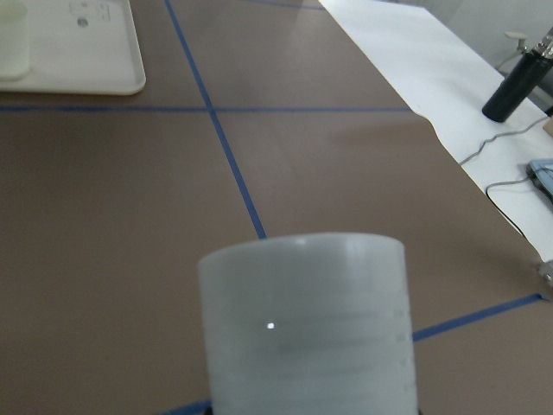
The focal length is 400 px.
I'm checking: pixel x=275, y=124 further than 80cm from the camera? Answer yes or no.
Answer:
No
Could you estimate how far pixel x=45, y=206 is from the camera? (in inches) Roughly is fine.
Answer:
Looks like 16in.
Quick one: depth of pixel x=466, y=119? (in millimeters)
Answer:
That's 1033mm.
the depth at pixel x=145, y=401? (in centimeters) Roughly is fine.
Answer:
Estimated at 32cm.
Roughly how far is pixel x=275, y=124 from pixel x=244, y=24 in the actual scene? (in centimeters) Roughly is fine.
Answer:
The distance is about 32cm.
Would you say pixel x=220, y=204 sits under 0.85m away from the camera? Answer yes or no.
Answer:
Yes
